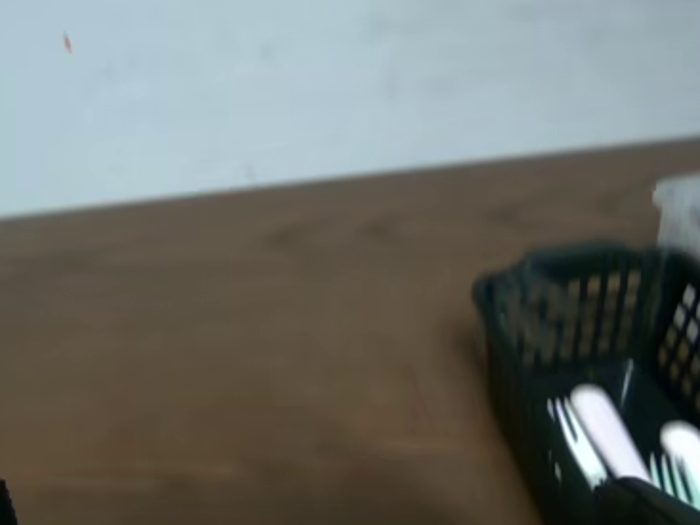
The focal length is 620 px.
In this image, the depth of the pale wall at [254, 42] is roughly 550mm.
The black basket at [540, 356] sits 398mm from the camera.
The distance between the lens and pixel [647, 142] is 650mm.
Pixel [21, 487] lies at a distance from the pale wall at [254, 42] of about 401mm.
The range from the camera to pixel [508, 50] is 583mm.
